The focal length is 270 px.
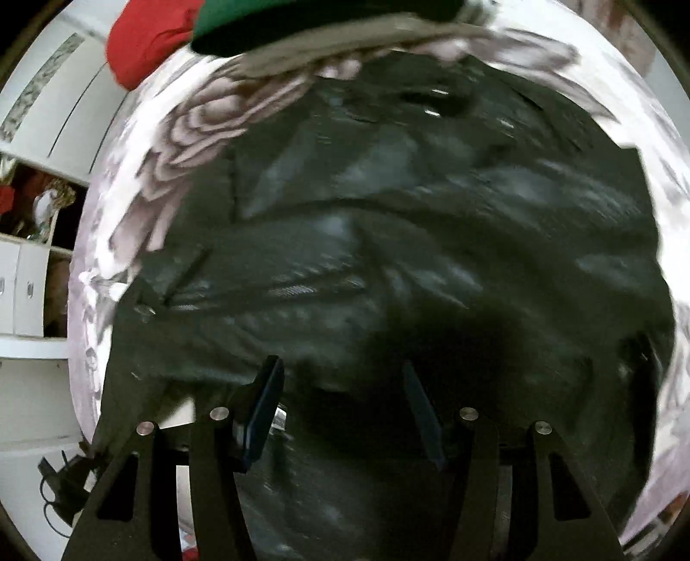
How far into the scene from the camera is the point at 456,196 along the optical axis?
0.143 metres

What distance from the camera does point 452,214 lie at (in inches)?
5.59

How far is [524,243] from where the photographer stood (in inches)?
5.05

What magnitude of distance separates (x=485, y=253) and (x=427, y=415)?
0.098 m

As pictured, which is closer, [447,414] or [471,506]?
[471,506]

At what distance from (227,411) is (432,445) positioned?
66mm

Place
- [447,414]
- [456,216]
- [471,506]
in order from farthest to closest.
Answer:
[456,216]
[447,414]
[471,506]

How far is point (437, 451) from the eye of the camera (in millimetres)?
67

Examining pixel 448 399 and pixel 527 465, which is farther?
pixel 448 399

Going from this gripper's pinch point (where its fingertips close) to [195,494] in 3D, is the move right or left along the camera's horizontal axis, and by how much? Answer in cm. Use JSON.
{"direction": "left", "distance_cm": 3.5}

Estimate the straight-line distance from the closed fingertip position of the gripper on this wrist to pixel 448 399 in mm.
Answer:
60

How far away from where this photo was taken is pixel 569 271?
0.117 m

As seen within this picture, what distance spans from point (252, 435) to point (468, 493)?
2.43 inches

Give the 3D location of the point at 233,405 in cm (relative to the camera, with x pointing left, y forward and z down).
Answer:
(3.6, 7.8, 3.7)

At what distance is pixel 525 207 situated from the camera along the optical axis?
130mm

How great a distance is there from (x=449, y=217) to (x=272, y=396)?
0.430 feet

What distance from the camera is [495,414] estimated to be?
11.5 cm

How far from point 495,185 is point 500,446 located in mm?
144

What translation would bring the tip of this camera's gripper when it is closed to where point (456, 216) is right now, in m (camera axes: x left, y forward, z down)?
(-0.066, 0.012, -0.082)

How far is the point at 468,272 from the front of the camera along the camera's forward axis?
0.435ft

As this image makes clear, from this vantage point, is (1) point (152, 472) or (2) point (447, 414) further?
(2) point (447, 414)

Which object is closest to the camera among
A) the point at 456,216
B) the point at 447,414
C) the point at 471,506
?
the point at 471,506

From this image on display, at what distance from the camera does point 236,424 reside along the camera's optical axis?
0.069 metres

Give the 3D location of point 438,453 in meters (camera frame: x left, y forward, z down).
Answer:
(-0.029, 0.066, 0.047)

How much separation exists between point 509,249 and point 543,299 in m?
0.036

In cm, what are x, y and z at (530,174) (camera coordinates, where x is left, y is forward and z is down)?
(-12.1, 12.6, -7.7)
